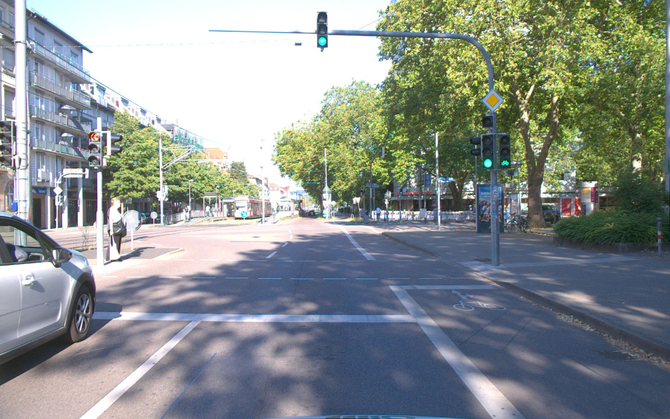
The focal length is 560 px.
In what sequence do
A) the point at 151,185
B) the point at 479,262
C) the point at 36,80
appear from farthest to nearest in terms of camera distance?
1. the point at 151,185
2. the point at 36,80
3. the point at 479,262

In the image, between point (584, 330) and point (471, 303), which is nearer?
point (584, 330)

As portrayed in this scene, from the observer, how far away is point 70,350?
6.05 metres

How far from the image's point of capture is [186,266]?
14.4 metres

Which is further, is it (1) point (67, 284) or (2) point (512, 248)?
(2) point (512, 248)

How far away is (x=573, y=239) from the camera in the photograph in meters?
18.7

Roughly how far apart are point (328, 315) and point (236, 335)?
1805 millimetres

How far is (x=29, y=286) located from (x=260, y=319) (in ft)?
11.3

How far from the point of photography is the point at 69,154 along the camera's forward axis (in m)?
58.0

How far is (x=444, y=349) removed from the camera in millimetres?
6383

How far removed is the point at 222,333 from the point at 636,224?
44.3ft

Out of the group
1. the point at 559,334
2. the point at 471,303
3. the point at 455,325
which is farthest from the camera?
the point at 471,303

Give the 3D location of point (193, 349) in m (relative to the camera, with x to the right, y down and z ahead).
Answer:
(-1.62, 1.51, 6.24)

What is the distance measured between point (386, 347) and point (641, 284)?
608cm

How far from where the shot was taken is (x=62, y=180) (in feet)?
186

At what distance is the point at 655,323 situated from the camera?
694 centimetres

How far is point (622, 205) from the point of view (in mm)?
17916

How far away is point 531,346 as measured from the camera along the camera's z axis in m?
6.42

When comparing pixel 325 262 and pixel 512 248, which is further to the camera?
pixel 512 248

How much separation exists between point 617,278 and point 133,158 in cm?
6808

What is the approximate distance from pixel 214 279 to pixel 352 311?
452 cm

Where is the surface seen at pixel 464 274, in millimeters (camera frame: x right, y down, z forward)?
(2873, 1501, 12994)

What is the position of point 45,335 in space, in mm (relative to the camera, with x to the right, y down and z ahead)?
(-2801, 1173, 5359)
